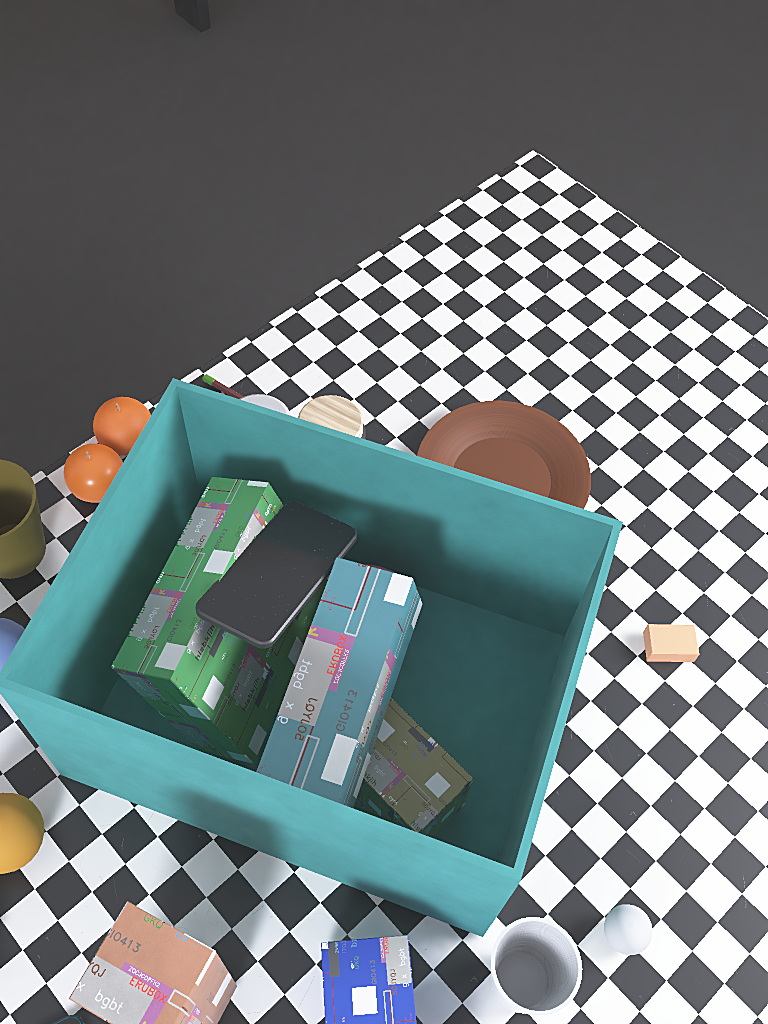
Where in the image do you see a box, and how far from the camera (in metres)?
(412, 777), 0.891 metres

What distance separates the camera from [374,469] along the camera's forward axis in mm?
922

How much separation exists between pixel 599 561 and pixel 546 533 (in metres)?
0.051

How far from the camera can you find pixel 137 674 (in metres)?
0.854

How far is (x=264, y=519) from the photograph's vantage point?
0.932 m

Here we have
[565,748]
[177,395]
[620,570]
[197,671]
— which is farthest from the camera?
[620,570]

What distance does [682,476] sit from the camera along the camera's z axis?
1157 mm

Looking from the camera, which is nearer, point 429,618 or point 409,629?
point 409,629

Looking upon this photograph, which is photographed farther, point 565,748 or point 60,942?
point 565,748

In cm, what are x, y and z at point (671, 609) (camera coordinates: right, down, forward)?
(28.8, 9.8, 107.5)

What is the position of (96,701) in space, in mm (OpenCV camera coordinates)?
(-262, 173, 977)

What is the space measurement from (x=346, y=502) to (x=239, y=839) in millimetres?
311

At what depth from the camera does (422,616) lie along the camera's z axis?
105.8 centimetres

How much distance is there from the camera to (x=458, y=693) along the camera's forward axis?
40.07 inches

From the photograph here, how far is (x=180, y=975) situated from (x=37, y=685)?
0.253 m

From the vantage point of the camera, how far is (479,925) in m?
0.877

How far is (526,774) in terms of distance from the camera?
0.934 meters

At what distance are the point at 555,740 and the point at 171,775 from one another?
0.293 m
